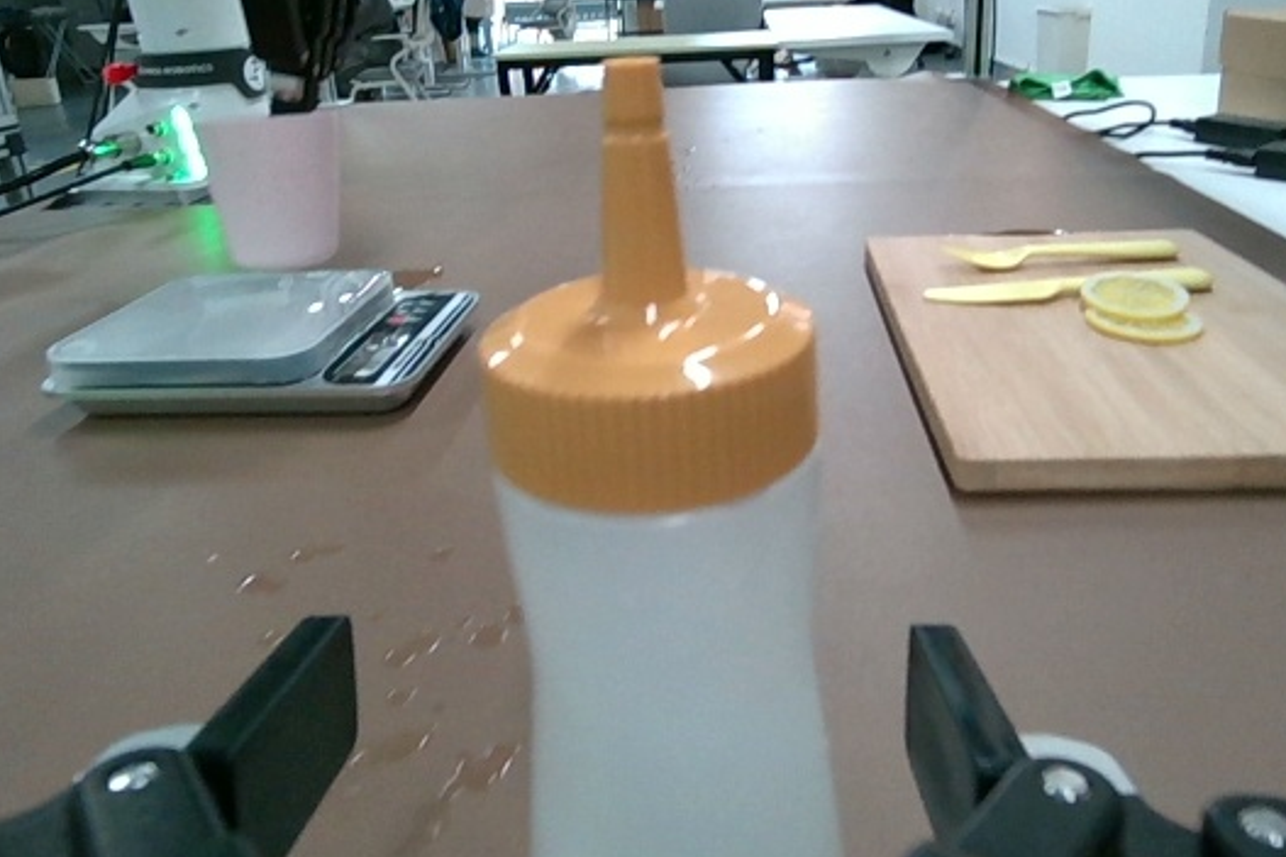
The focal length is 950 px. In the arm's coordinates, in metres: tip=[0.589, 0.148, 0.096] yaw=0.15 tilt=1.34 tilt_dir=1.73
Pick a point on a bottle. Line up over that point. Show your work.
Bottle: at (650, 389)
Going straight down, the gripper lands at: (639, 641)
Gap right in the image ≈ 0.007 m
Gap up in the image ≈ -0.019 m, ignoring height (the point only appears above the landing spot because of the viewpoint)
Image right, in the arm's axes = (cos(yaw), sin(yaw)) = (cos(0.15), sin(0.15)) = (0.989, 0.149)
Image up, in the arm's axes = (-sin(yaw), cos(yaw)) = (-0.149, 0.989)
Move = gap right · image right + gap up · image up = 0.007 · (0.989, 0.149) + (-0.019) · (-0.149, 0.989) = (0.010, -0.018) m
Target = tip + move = (0.589, 0.148) + (0.010, -0.018) = (0.599, 0.130) m
Length of the move = √(0.010² + (-0.018)²) = 0.021 m
Already lined up (within 0.02 m)? 0.021 ≥ 0.02, so no
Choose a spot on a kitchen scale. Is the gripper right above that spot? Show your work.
Kitchen scale: at (335, 340)
Going straight down, the gripper lands at: (639, 641)
Gap right in the image ≈ -0.188 m
Gap up in the image ≈ 0.341 m
Image right, in the arm's axes = (cos(yaw), sin(yaw)) = (cos(0.15), sin(0.15)) = (0.989, 0.149)
Image up, in the arm's axes = (-sin(yaw), cos(yaw)) = (-0.149, 0.989)
Move = gap right · image right + gap up · image up = -0.188 · (0.989, 0.149) + 0.341 · (-0.149, 0.989) = (-0.237, 0.309) m
Target = tip + move = (0.589, 0.148) + (-0.237, 0.309) = (0.352, 0.457) m
Length of the move = √((-0.237)² + 0.309²) = 0.389 m
Lined up (within 0.02 m)? 0.389 ≥ 0.02, so no
